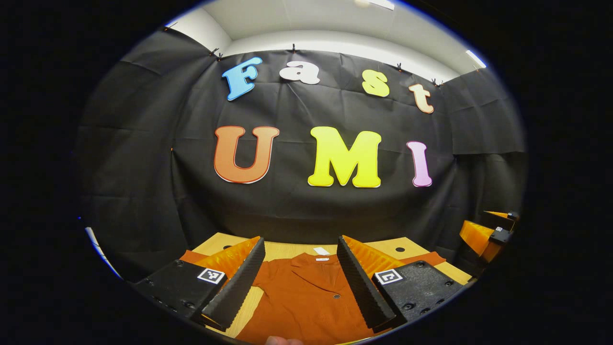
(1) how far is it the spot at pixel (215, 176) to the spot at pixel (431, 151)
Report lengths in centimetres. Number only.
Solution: 118.9
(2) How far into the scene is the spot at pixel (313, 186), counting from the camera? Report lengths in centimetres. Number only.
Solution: 64.9
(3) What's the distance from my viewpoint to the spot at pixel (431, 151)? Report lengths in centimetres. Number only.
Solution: 68.1
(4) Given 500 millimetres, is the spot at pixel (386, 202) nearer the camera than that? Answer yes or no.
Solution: no
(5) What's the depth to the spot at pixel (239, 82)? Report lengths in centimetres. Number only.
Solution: 64.4
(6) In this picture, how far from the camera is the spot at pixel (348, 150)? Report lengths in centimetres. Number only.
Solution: 66.3
